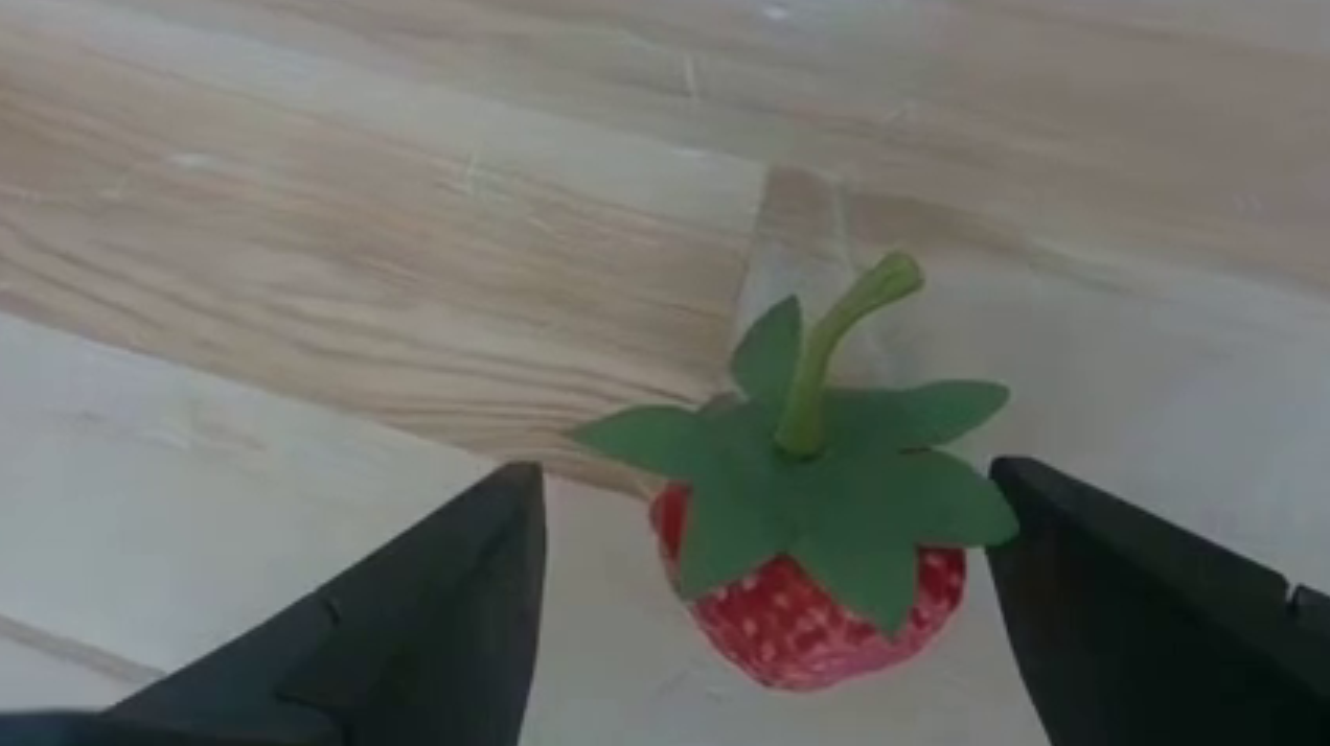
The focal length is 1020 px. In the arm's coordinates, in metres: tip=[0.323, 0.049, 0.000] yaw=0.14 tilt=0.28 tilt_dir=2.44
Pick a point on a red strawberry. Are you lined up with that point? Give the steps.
Red strawberry: pixel (807, 562)
Going straight down, the gripper lands at: (769, 494)
Gap right in the image ≈ 0.005 m
Gap up in the image ≈ 0.000 m
Image right, in the arm's axes = (cos(yaw), sin(yaw)) = (cos(0.14), sin(0.14)) = (0.990, 0.140)
Image up, in the arm's axes = (-sin(yaw), cos(yaw)) = (-0.140, 0.990)
Move = gap right × image right + gap up × image up = 0.005 × (0.990, 0.140) + 0.000 × (-0.140, 0.990) = (0.005, 0.001) m
New position = tip + move = (0.323, 0.049) + (0.005, 0.001) = (0.328, 0.050) m
Distance to move = √(0.005² + 0.001²) = 0.005 m
Lined up (within 0.02 m)? 0.005 < 0.02, so yes
